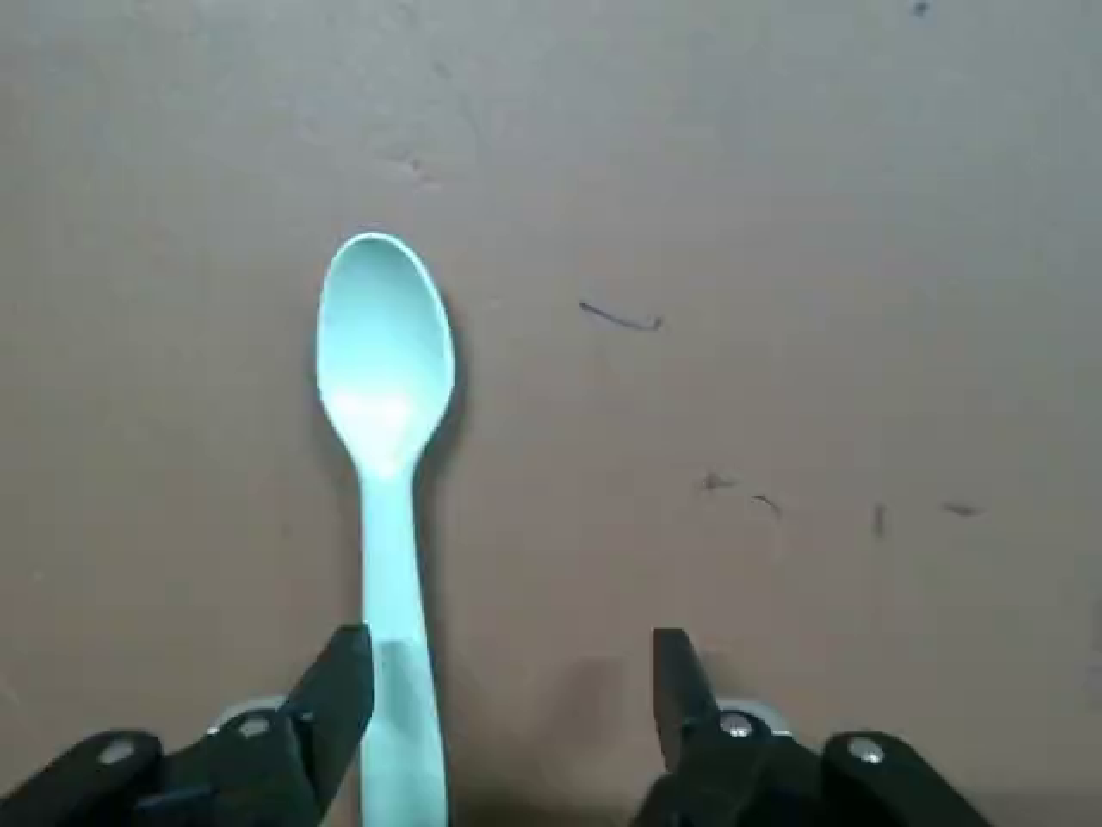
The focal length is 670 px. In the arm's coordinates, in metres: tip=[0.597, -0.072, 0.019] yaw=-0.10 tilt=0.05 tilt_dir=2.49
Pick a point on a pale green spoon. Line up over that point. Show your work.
Pale green spoon: pixel (386, 416)
Going straight down, the gripper lands at: (520, 633)
Gap right in the picture ≈ -0.030 m
Gap up in the picture ≈ 0.055 m
Picture right, in the arm's axes = (cos(yaw), sin(yaw)) = (cos(-0.10), sin(-0.10)) = (0.995, -0.100)
Picture up, in the arm's axes = (-sin(yaw), cos(yaw)) = (0.100, 0.995)
Move = gap right · picture right + gap up · picture up = -0.030 · (0.995, -0.100) + 0.055 · (0.100, 0.995) = (-0.024, 0.058) m
New position = tip + move = (0.597, -0.072) + (-0.024, 0.058) = (0.573, -0.014) m
Length of the move = √((-0.024)² + 0.058²) = 0.063 m
Already lined up (within 0.02 m)? 0.063 ≥ 0.02, so no
